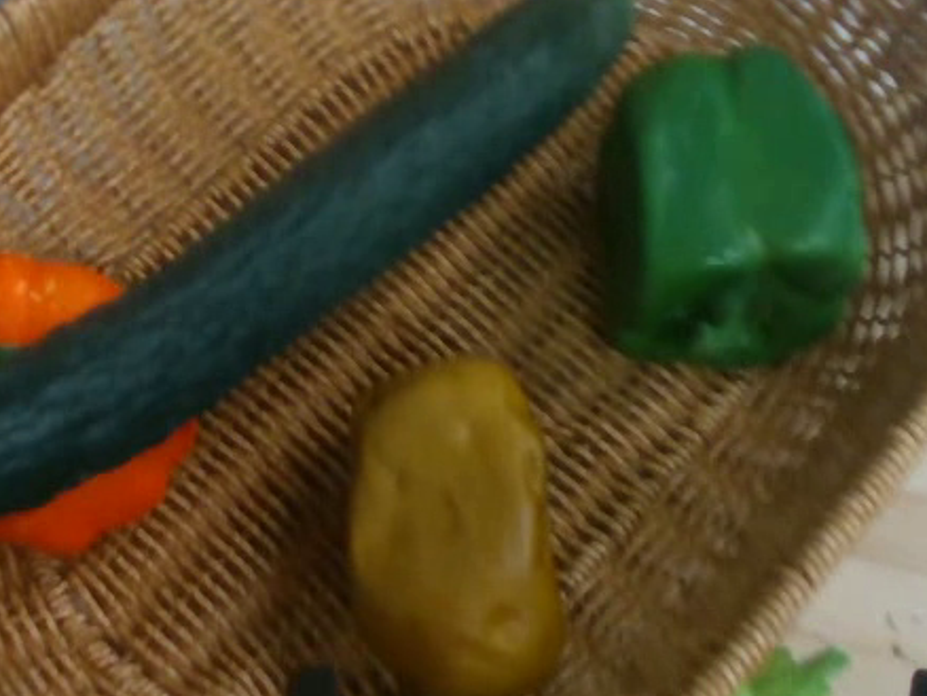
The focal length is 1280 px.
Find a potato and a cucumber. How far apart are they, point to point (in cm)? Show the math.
Potato: pixel (458, 529), depth ≈ 31.6 cm
Cucumber: pixel (252, 282), depth ≈ 31.9 cm
Offset in the image plane ≈ 8.0 cm
Depth offset = 31.9 - 31.6 = 0.3 cm
Total distance = √(offset in the image plane² + depth offset²) = √(8.0² + 0.3²) = 8.0 cm
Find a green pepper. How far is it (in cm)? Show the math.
Position in the image: (733, 202)
Opposite edges: (711, 56), (744, 366)
Size in the image = √((744 - 711)² + (366 - 56)²) = 312 px
Real size ≈ 8.6 cm
Depth = focal length × real size / size in the image = 1280 × 8.6 / 312 = 35.3 cm
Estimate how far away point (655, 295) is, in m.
0.337
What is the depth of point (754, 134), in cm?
34.1
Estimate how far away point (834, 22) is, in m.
0.397
